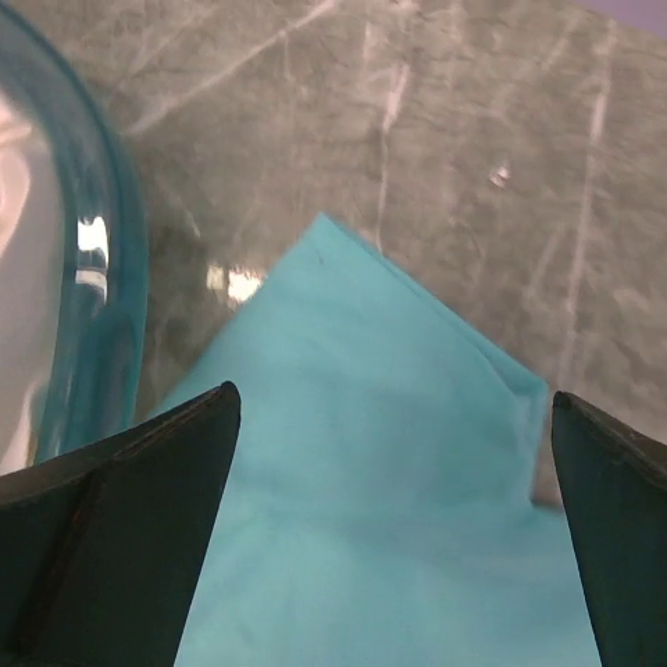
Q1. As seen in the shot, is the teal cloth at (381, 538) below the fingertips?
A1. yes

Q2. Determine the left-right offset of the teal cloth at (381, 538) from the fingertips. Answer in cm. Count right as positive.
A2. -1.0

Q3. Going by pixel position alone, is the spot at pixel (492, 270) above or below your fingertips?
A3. above

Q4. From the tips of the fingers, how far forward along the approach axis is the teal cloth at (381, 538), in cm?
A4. 0.9

